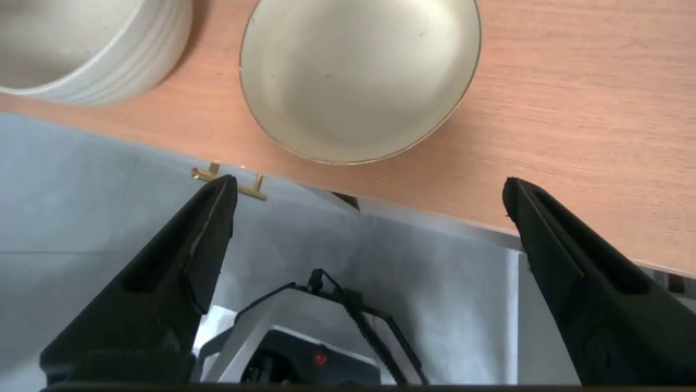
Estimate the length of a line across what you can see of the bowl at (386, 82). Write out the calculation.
True size ≈ 14.6 cm
Edge pixels: (241, 82), (470, 82)
Size in pixels = 470 - 241 = 229 px
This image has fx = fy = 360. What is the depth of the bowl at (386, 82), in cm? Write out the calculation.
Distance = focal length * true size / size in pixels = 360 * 14.6 / 229 = 23.0 cm
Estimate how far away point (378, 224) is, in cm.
96.7
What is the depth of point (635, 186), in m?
0.199
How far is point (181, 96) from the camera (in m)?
0.280
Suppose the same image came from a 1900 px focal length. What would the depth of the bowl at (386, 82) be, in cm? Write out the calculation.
Distance = focal length * true size / size in pixels = 1900 * 14.6 / 229 = 121.1 cm
